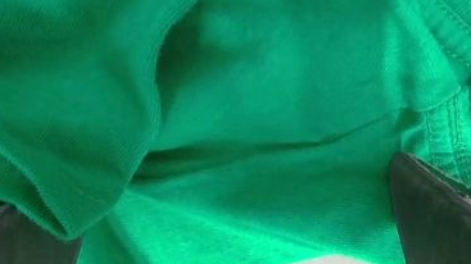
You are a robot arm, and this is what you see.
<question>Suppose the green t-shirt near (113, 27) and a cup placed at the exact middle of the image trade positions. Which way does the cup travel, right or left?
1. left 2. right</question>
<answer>1</answer>
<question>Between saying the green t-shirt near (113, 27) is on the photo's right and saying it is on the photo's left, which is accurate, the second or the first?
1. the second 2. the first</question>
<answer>1</answer>
